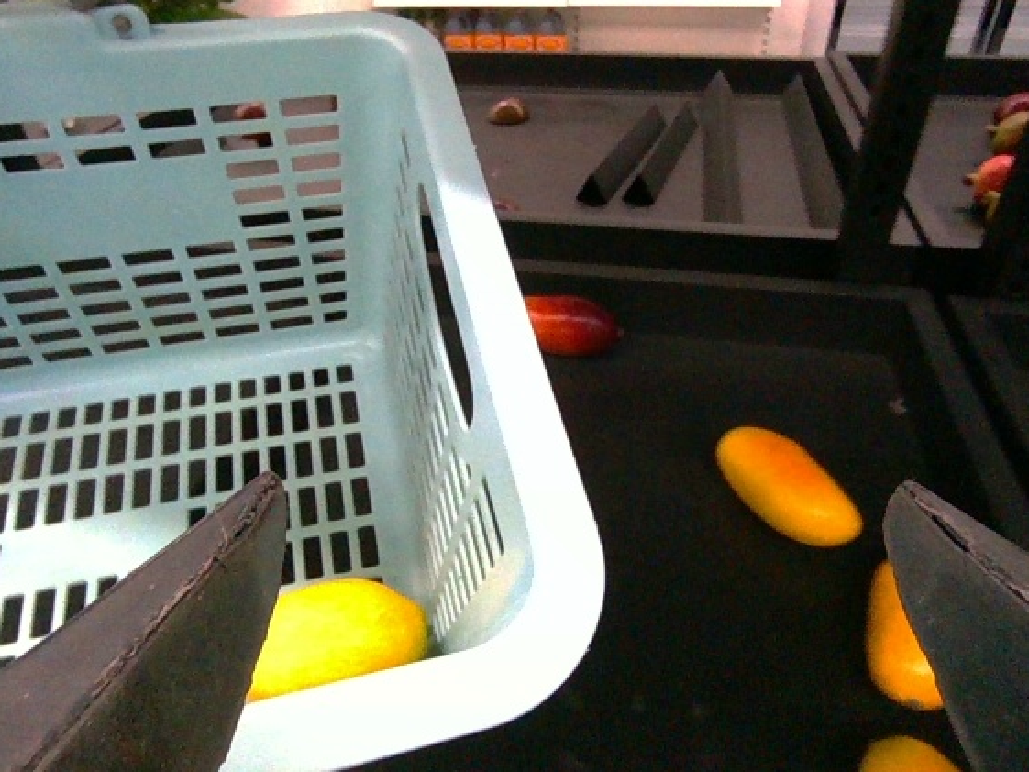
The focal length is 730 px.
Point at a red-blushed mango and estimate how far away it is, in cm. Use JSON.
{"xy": [575, 327], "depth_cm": 63.5}
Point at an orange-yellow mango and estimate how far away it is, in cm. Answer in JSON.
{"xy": [785, 483], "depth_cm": 56.2}
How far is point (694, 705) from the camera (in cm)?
45.6
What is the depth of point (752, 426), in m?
0.663
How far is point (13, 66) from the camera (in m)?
0.286
